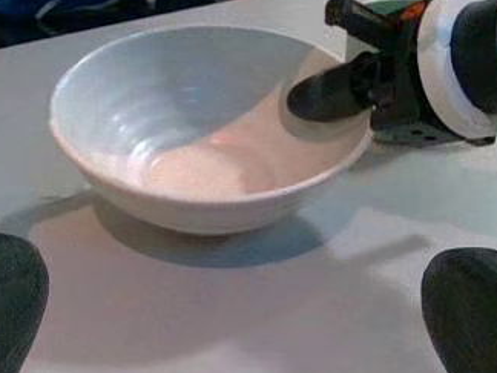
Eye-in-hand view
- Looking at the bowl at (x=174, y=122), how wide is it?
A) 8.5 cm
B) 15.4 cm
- B
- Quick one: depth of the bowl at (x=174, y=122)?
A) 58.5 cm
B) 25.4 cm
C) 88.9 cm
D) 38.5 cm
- D
